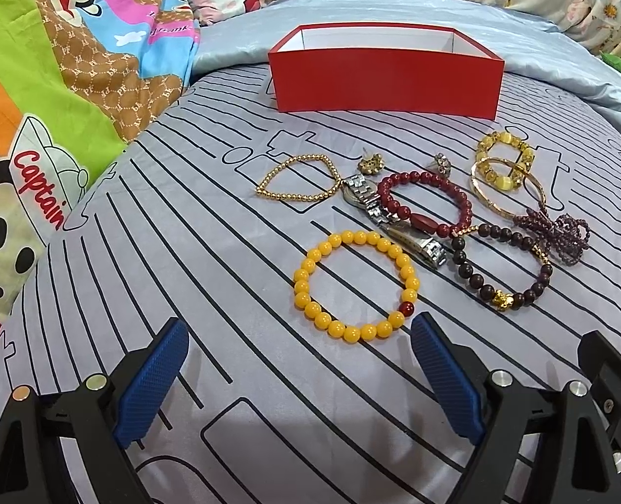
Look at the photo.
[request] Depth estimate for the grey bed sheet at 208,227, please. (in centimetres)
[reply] 18.7
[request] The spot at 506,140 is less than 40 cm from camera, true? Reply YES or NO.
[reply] YES
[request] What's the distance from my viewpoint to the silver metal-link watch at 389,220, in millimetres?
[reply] 173
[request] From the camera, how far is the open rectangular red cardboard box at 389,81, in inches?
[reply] 9.5
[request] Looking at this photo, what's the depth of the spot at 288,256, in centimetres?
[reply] 16.7
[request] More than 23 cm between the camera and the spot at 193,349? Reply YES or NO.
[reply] NO
